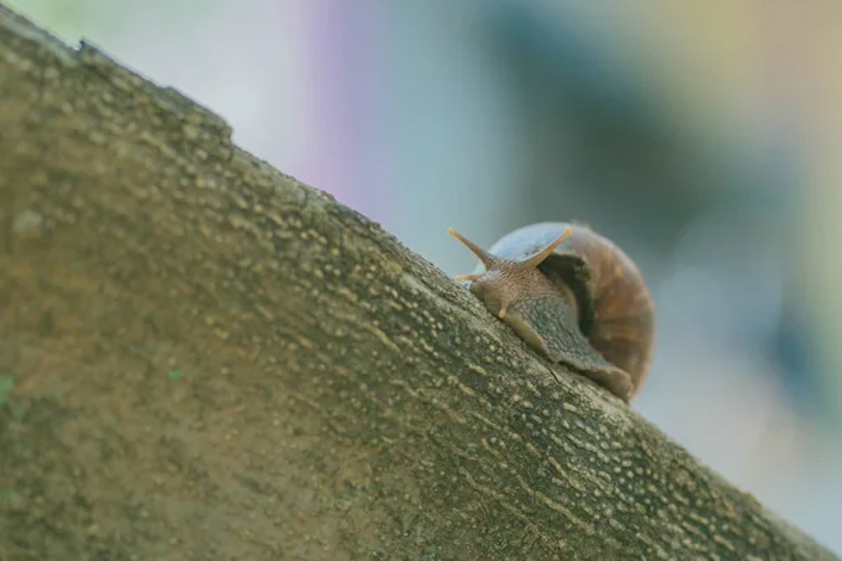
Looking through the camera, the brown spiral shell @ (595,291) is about 0.173 meters away.
